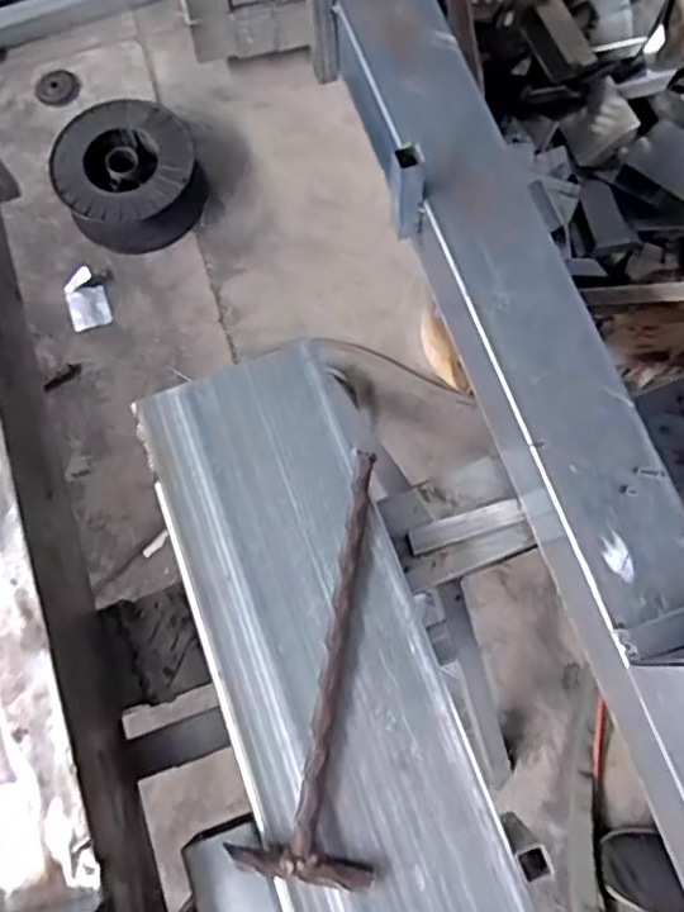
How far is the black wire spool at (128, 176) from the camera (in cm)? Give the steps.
Edge pixels: (50, 180), (207, 180)
True span ≈ 29.5 cm
Span in the image = 207 − 50 = 157 px
Focal length ≈ 710 px
Depth = focal length × true span / span in the image = 710 × 29.5 / 157 = 133.4 cm
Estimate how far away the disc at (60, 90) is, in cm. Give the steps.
Edge pixels: (34, 87), (80, 87)
True span ≈ 9.6 cm
Span in the image = 80 − 34 = 46 px
Depth = focal length × true span / span in the image = 710 × 9.6 / 46 = 148.2 cm
